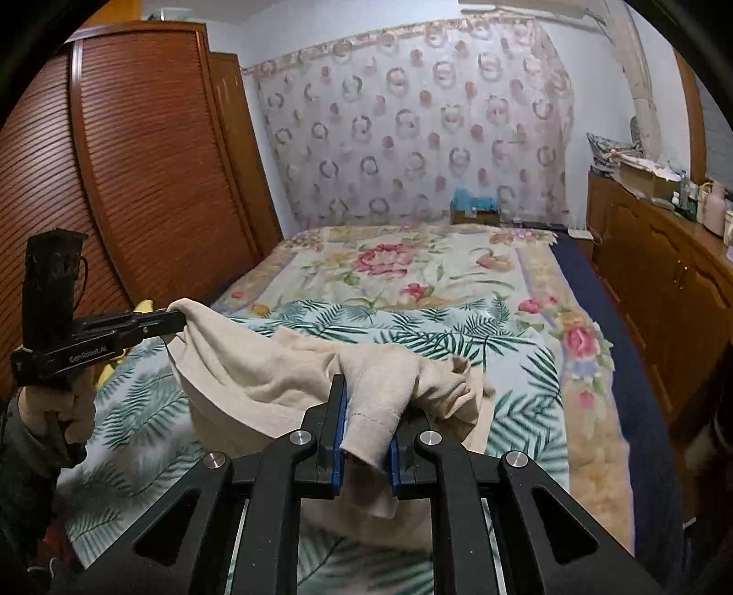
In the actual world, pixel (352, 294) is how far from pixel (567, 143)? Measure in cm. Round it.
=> 170 centimeters
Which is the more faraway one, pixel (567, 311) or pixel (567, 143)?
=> pixel (567, 143)
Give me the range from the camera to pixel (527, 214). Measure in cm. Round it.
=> 161 centimeters
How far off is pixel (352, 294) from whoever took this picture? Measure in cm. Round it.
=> 96 centimeters
